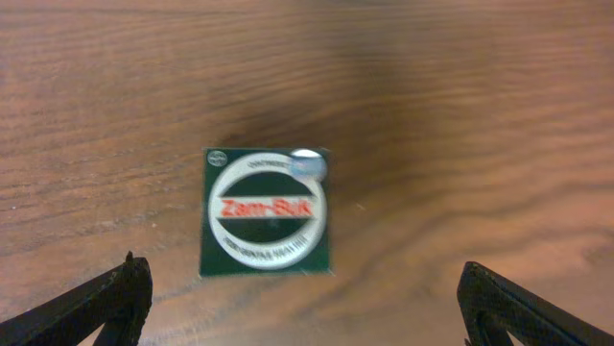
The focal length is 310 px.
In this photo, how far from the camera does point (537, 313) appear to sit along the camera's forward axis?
65mm

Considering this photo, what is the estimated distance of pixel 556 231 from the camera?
7.58 inches

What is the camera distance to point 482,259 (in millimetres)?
184

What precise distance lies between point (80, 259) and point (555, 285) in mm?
271

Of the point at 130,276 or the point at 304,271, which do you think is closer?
the point at 130,276

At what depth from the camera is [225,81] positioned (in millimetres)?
192

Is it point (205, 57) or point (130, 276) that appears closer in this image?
point (130, 276)

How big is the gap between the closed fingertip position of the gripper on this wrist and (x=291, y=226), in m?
0.057

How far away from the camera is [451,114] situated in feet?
0.665

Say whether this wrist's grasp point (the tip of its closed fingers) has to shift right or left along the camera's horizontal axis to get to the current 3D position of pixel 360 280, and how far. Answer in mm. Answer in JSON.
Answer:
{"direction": "right", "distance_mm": 32}

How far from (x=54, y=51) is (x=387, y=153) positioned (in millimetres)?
210

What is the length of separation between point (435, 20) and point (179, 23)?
0.173 meters

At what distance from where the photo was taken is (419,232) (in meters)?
0.183

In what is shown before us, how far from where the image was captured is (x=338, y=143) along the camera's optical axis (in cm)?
19.0

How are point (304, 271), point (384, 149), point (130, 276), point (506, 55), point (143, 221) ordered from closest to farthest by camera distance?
point (130, 276)
point (304, 271)
point (143, 221)
point (384, 149)
point (506, 55)

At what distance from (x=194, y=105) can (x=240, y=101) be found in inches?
1.08

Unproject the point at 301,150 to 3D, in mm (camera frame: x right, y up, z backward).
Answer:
(-1, 11, -161)

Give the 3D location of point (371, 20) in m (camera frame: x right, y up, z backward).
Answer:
(0.046, 0.103, -0.212)

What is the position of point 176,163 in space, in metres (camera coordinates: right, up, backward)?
(-0.073, 0.004, -0.178)

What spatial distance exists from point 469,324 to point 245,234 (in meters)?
0.097

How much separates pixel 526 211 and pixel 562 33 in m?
0.141

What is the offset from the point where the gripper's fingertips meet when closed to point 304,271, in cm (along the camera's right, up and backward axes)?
(0.0, -1.3, -5.3)

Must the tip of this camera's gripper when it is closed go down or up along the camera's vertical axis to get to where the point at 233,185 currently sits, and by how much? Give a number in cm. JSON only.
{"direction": "up", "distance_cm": 2.8}

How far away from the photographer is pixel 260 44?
0.200 meters

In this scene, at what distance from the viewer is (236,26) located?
0.200 metres

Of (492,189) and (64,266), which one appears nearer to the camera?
(64,266)

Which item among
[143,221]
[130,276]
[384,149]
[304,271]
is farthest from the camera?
[384,149]
